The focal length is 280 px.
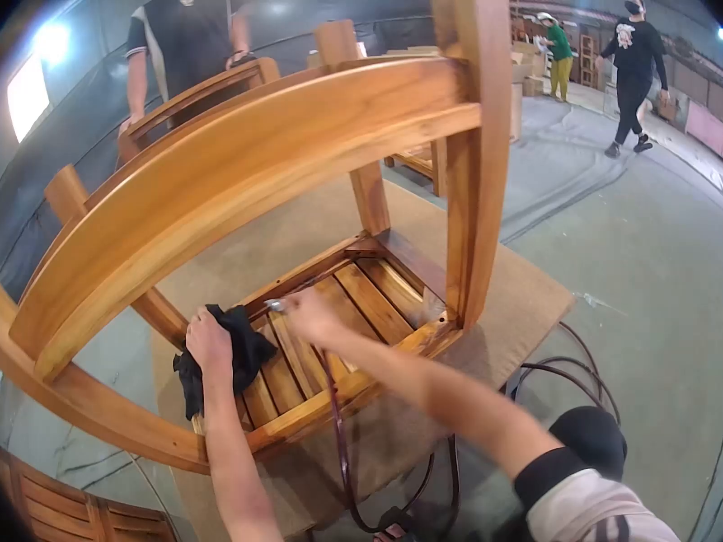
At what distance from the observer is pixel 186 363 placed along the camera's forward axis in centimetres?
40.3

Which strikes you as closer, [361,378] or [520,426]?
[520,426]

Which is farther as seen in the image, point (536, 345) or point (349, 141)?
point (536, 345)

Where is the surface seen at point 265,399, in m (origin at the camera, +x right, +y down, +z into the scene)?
(-0.159, 0.205, 0.399)

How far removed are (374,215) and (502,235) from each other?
722 millimetres

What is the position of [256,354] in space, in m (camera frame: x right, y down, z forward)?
(-0.178, 0.137, 0.428)

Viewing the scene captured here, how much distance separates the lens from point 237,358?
1.387ft

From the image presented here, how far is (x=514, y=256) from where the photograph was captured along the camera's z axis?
508 millimetres

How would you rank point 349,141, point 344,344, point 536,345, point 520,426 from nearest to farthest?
point 349,141
point 520,426
point 344,344
point 536,345

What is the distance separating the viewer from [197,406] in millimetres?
353

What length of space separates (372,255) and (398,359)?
286 mm

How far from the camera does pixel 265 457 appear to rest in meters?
0.333

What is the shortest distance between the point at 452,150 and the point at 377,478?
39.9 centimetres

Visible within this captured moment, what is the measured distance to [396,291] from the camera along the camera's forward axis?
0.490 meters

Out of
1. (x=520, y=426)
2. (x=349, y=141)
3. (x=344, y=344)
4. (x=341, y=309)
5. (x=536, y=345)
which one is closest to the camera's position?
(x=349, y=141)

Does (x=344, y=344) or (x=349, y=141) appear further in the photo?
(x=344, y=344)

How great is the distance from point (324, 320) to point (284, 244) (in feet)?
1.252

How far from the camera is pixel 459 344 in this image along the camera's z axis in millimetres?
406

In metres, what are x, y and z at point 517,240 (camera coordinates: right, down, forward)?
(0.636, -0.131, 1.008)

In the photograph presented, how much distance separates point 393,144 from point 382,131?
0.011 metres

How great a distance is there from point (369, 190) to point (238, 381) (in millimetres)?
405

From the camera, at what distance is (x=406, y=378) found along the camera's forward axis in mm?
288

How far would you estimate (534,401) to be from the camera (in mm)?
582
